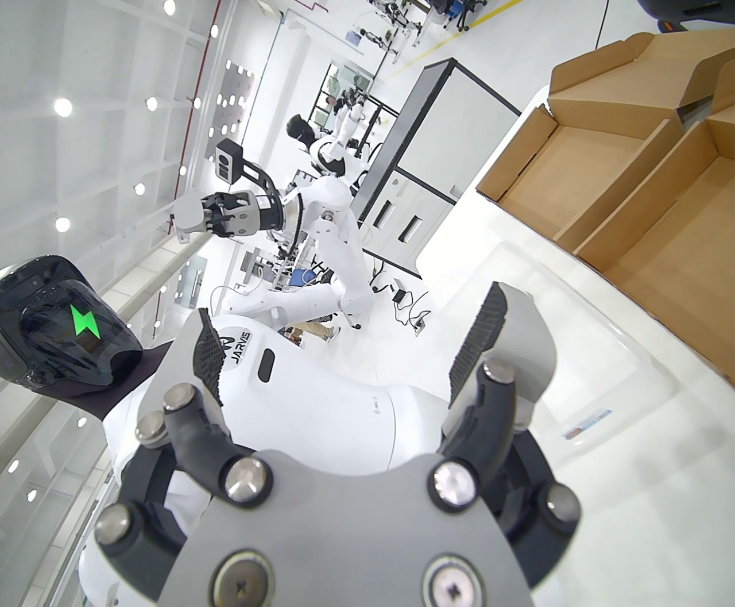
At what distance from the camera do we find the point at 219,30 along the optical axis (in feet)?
12.92

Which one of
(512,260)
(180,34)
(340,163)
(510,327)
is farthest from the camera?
(180,34)

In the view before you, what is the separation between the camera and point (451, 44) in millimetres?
3669

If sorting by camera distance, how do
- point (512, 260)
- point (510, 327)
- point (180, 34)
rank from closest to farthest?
point (510, 327) < point (512, 260) < point (180, 34)

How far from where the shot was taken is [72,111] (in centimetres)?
264.9

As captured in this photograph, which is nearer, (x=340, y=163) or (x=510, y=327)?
(x=510, y=327)

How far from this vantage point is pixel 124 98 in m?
3.18

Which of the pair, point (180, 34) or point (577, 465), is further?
point (180, 34)

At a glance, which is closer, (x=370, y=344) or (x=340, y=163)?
(x=340, y=163)

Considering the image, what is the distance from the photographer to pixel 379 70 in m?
4.28

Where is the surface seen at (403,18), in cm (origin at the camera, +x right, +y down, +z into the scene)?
(72.4, -375.2, 352.2)

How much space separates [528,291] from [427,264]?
1.375 feet

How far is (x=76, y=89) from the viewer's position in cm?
258.1

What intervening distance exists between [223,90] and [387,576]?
608.2cm

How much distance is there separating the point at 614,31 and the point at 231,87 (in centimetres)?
514.6

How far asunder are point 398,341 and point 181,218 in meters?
2.20

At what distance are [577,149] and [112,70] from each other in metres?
4.49

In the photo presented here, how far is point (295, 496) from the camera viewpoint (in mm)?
55

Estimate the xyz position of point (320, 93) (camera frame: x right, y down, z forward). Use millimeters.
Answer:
(-508, -3222, 4348)

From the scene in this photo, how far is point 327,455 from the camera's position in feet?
1.39

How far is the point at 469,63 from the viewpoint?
298.1cm

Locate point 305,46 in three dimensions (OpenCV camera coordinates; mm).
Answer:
(-715, -3922, 4194)

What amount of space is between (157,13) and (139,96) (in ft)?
3.23
